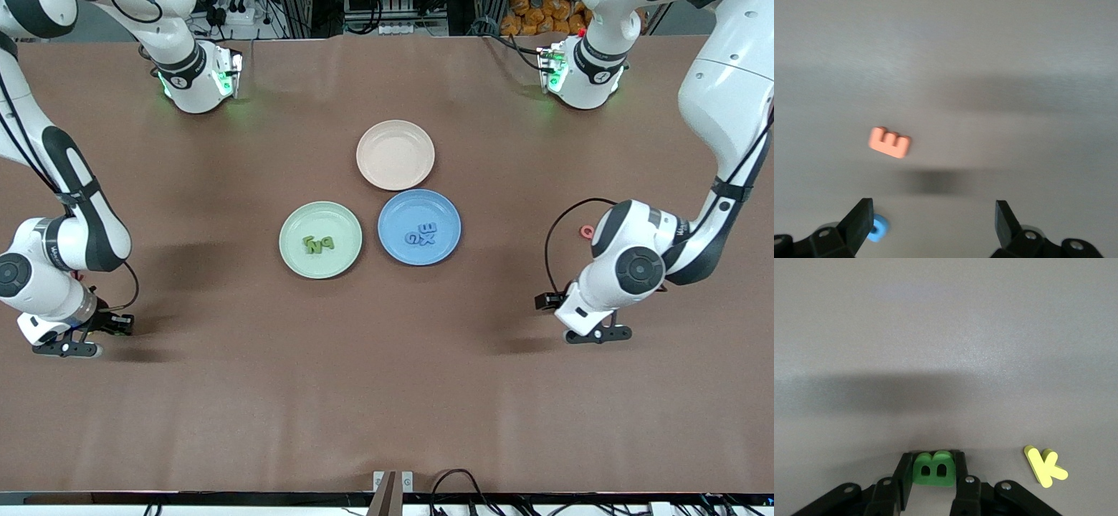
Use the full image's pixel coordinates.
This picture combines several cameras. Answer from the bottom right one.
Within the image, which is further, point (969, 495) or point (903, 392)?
point (903, 392)

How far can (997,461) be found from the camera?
0.527 feet

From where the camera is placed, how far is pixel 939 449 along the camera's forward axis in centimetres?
15.8

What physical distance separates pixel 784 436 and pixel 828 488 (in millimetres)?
50

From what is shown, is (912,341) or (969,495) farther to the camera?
(912,341)

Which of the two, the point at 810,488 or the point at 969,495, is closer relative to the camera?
the point at 969,495

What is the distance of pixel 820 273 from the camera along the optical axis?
14.8 centimetres

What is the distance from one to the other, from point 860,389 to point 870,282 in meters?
0.078

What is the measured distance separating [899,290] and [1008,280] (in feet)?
0.266

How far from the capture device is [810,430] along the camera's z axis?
152 mm

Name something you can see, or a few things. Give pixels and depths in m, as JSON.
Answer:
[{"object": "yellow letter", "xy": [1045, 466], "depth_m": 0.155}]

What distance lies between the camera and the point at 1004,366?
158mm

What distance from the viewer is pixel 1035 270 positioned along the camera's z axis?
0.510ft

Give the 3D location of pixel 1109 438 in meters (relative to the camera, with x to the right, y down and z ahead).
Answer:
(0.130, 0.041, 0.165)

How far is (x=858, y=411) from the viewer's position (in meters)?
0.154

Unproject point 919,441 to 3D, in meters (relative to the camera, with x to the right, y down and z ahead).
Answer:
(-0.021, 0.041, 0.157)

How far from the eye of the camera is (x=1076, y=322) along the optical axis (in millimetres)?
159

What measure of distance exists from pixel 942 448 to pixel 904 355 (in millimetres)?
75
